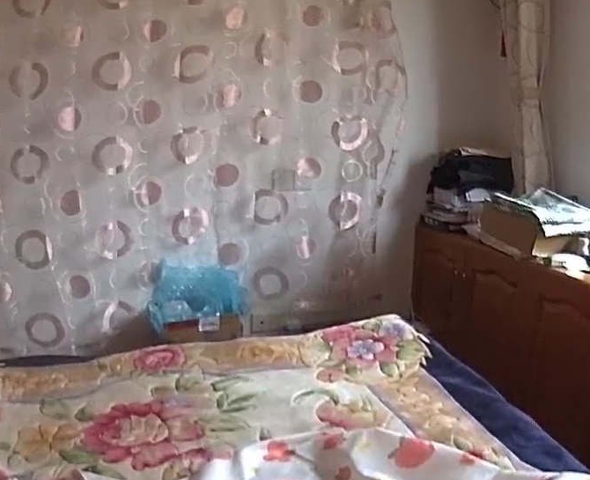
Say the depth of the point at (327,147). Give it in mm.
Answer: Approx. 2203 mm.
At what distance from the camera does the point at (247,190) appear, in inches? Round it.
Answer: Approx. 85 in.
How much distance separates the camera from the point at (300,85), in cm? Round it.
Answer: Approx. 214 cm.
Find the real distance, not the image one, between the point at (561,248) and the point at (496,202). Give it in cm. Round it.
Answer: Approx. 30 cm.
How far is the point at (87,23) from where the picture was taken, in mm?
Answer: Approx. 1839 mm.
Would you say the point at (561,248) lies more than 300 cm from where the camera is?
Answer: No.
